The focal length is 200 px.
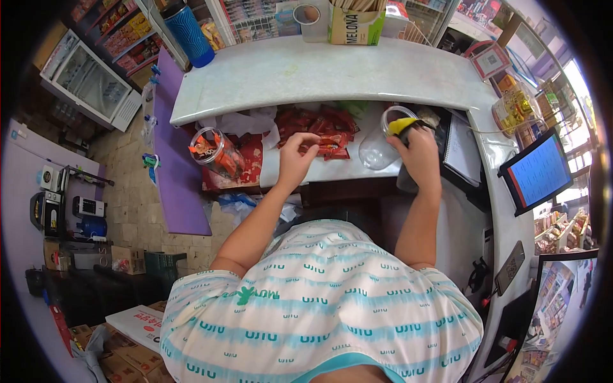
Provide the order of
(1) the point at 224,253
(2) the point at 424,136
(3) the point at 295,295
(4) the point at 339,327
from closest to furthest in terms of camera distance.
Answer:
(4) the point at 339,327 < (3) the point at 295,295 < (2) the point at 424,136 < (1) the point at 224,253

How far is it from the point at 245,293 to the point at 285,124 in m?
0.511

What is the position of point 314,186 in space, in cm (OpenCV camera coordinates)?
(4.7, -4.1, 93.4)

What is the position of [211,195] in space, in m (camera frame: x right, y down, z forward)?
(-0.329, 0.000, 0.643)

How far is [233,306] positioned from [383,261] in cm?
20.4

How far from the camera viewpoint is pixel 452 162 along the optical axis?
43.5 centimetres

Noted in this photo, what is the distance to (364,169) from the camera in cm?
57.3

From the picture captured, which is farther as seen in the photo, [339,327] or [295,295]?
[295,295]

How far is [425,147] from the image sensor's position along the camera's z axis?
0.840 ft

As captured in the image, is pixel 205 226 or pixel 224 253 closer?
pixel 224 253

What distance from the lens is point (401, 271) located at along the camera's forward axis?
0.782 feet

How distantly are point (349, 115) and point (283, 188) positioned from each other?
0.341m

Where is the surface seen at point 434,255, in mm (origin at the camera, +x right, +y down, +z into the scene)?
(273, 125, 333)

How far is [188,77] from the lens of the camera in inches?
17.18

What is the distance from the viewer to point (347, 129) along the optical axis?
0.566 m

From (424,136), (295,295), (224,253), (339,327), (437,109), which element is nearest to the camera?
(339,327)

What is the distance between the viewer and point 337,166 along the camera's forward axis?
1.871 ft

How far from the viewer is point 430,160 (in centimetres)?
25.7

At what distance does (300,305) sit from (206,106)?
1.553ft

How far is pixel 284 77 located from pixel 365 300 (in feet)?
1.541

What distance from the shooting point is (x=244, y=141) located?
61.2 cm

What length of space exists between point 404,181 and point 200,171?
0.598 metres

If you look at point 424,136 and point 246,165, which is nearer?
point 424,136
